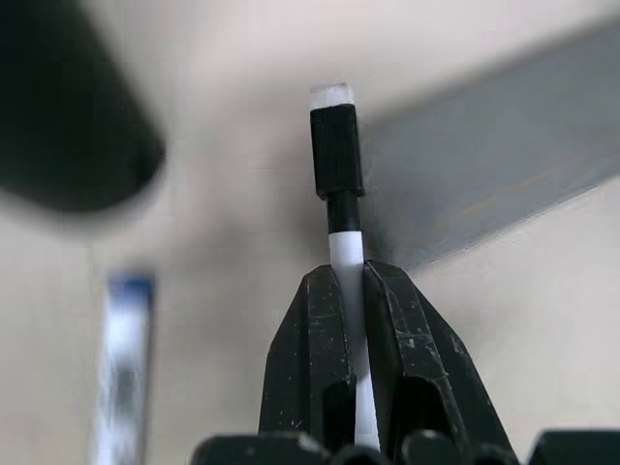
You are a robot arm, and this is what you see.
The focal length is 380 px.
Q1. How far from the camera would you say the surface at (x=160, y=250) is? Reply in plain English.
A1. The depth is 13.7 cm.

Q2. If I'm looking through this camera, how far away is the surface at (x=114, y=431)? Reply in plain English.
A2. The camera is 12.1 cm from the surface at (x=114, y=431).

Q3. What distance is the surface at (x=247, y=233) from the camera at? Reply in plain English.
A3. Approximately 13.8 cm.

